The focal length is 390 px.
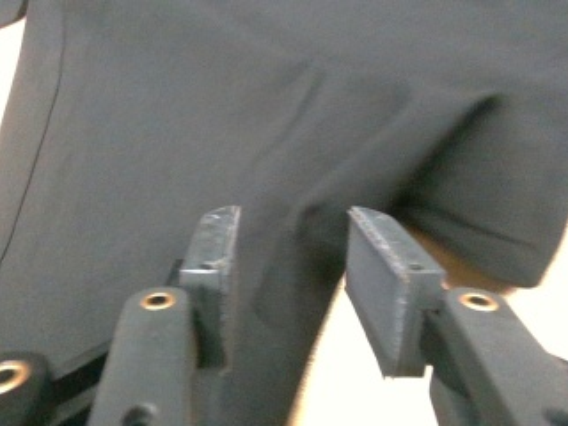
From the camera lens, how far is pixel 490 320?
2.53 inches

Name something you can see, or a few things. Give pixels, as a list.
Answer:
- trousers (284,107)

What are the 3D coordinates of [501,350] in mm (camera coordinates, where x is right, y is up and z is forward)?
(31, -20, 57)

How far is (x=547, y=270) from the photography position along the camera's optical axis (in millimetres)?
137

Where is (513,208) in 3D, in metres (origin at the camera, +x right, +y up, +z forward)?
(0.085, 0.002, 0.148)

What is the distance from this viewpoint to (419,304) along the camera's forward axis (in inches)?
2.85

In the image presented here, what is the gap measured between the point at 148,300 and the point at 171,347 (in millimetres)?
14

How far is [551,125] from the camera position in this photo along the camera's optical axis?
0.153 metres

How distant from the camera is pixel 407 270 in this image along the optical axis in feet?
0.238

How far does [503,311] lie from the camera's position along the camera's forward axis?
6.7 cm

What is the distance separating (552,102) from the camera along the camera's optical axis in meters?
0.157

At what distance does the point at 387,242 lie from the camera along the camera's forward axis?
0.084 meters

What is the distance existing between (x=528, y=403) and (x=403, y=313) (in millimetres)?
26
